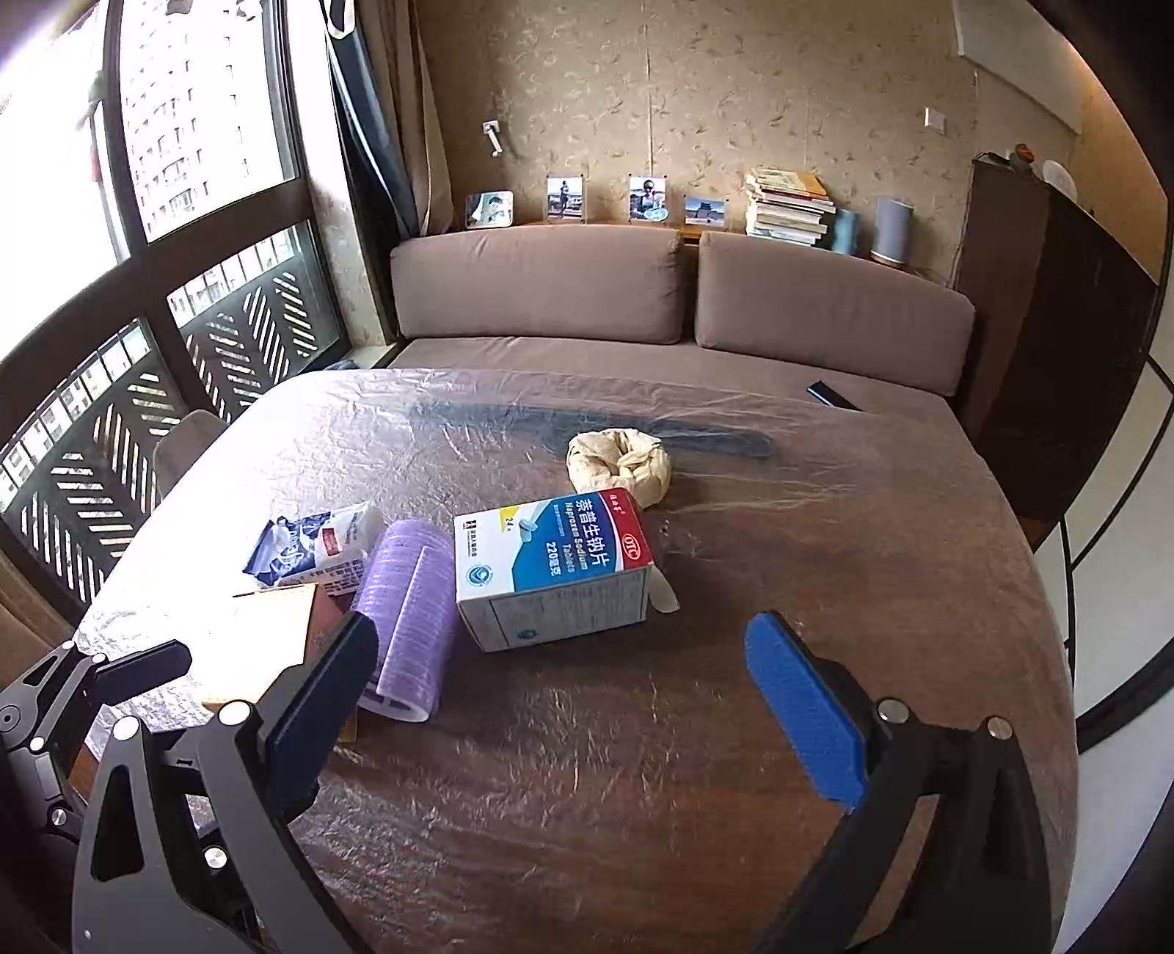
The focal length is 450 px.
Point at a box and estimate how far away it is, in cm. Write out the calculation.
Pixel: (560, 568)
Edge pixels: (456, 587), (649, 552)
Apparent size = √((649 − 456)² + (587 − 552)²) = 196 px
Physical size ≈ 7.6 cm
Depth = focal length × physical size ÷ apparent size = 450 × 7.6 ÷ 196 = 17.4 cm
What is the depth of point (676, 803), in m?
0.14
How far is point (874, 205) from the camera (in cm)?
102.8
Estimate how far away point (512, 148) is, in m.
1.23
